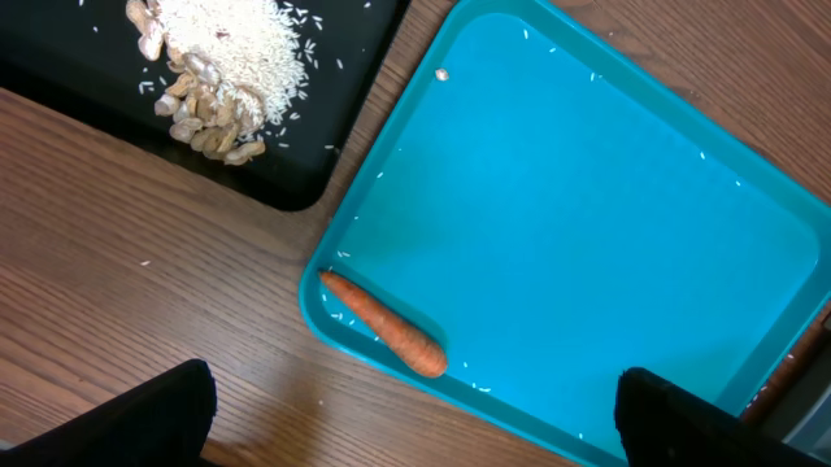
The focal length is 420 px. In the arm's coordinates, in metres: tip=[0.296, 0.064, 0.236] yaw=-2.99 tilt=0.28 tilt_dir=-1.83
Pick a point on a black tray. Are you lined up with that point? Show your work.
Black tray: at (70, 66)
Spot straight below the gripper: (380, 217)
Error right in the image: about -0.212 m
Error up in the image: about 0.106 m
Image right, in the arm's axes = (cos(yaw), sin(yaw)) = (cos(-2.99), sin(-2.99)) = (-0.989, -0.151)
Image up, in the arm's axes = (-sin(yaw), cos(yaw)) = (0.151, -0.989)
Move = error right * image right + error up * image up = -0.212 * (-0.989, -0.151) + 0.106 * (0.151, -0.989) = (0.226, -0.073) m
Target = tip + move = (0.296, 0.064) + (0.226, -0.073) = (0.522, -0.009) m
Length of the move = sqrt(0.226^2 + (-0.073)^2) = 0.237 m
Lined up (within 0.02 m)? 0.237 >= 0.02, so no
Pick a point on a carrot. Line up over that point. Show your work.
Carrot: at (420, 352)
Spot straight below the gripper: (380, 217)
Error right in the image: about 0.030 m
Error up in the image: about -0.104 m
Image right, in the arm's axes = (cos(yaw), sin(yaw)) = (cos(-2.99), sin(-2.99)) = (-0.989, -0.151)
Image up, in the arm's axes = (-sin(yaw), cos(yaw)) = (0.151, -0.989)
Move = error right * image right + error up * image up = 0.030 * (-0.989, -0.151) + (-0.104) * (0.151, -0.989) = (-0.045, 0.098) m
Target = tip + move = (0.296, 0.064) + (-0.045, 0.098) = (0.251, 0.162) m
Length of the move = sqrt((-0.045)^2 + 0.098^2) = 0.108 m
Lined up before the move (within 0.02 m)? 0.108 >= 0.02, so no
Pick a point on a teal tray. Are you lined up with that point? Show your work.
Teal tray: at (569, 227)
Spot straight below the gripper: (380, 217)
Error right in the image: about 0.155 m
Error up in the image: about -0.011 m
Image right, in the arm's axes = (cos(yaw), sin(yaw)) = (cos(-2.99), sin(-2.99)) = (-0.989, -0.151)
Image up, in the arm's axes = (-sin(yaw), cos(yaw)) = (0.151, -0.989)
Move = error right * image right + error up * image up = 0.155 * (-0.989, -0.151) + (-0.011) * (0.151, -0.989) = (-0.155, -0.013) m
Target = tip + move = (0.296, 0.064) + (-0.155, -0.013) = (0.141, 0.051) m
Length of the move = sqrt((-0.155)^2 + (-0.013)^2) = 0.156 m
Lined up (within 0.02 m)? 0.156 >= 0.02, so no
